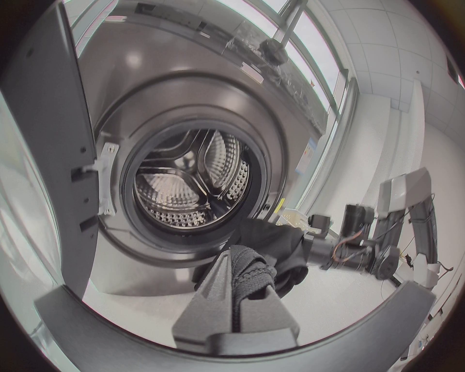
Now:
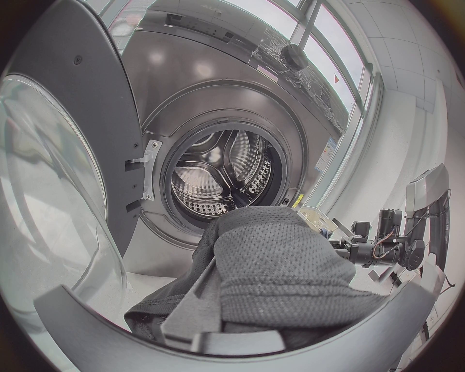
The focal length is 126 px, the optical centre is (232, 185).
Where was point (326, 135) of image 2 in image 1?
[306, 135]
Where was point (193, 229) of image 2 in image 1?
[165, 245]
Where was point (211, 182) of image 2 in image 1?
[186, 190]
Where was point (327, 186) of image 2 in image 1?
[305, 187]
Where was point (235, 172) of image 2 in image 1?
[211, 178]
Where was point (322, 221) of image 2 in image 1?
[303, 221]
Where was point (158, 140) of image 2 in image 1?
[115, 142]
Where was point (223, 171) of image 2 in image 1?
[198, 178]
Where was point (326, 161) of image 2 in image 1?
[306, 163]
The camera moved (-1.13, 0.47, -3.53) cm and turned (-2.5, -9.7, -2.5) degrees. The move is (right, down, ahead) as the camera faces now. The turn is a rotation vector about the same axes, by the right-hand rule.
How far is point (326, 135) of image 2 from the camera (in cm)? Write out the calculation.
Match in image 1: (306, 135)
Lens distortion: too large to triangulate
Depth by eye ≈ 29.5 cm
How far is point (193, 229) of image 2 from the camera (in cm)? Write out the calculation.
Match in image 1: (165, 245)
Lens distortion: too large to triangulate
Depth by eye ≈ 32.2 cm
